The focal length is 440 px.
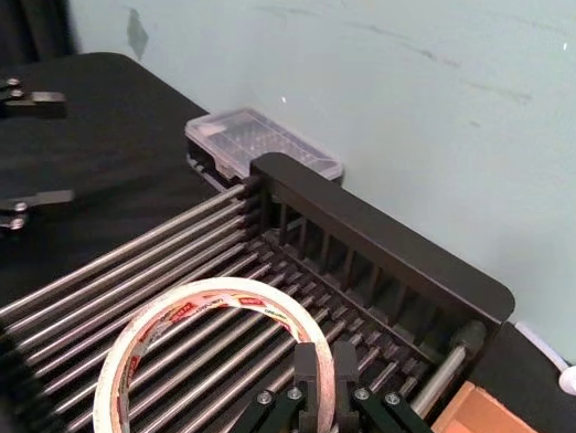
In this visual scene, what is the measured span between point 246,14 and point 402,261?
0.332 meters

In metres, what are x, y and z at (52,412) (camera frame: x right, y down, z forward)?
(-0.141, 0.118, 0.265)

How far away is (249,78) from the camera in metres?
0.508

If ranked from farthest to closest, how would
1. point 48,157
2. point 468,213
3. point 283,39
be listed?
point 48,157
point 283,39
point 468,213

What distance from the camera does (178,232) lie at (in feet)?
1.059

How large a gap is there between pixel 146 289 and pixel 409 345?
7.71 inches

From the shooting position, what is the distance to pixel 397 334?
1.023 feet

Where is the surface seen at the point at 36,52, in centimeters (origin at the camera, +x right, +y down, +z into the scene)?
(-49.0, -32.1, 87.2)

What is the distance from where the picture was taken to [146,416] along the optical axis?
272 mm

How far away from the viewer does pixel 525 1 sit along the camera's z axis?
253 millimetres

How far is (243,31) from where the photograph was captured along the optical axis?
482 millimetres

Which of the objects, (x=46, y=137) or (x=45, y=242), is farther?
(x=46, y=137)

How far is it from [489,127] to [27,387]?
34.9 cm

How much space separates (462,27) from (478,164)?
3.82 inches

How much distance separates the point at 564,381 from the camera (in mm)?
300

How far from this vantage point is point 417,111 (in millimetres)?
343

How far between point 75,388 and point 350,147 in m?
0.299

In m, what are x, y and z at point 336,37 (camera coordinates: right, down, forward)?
(0.042, -0.158, 0.381)

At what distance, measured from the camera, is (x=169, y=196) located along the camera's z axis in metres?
0.456

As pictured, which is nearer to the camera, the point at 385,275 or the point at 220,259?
the point at 385,275

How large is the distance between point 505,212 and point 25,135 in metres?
0.532

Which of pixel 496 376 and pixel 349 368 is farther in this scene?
pixel 496 376

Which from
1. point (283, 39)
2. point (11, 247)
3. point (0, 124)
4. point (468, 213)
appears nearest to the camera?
point (468, 213)
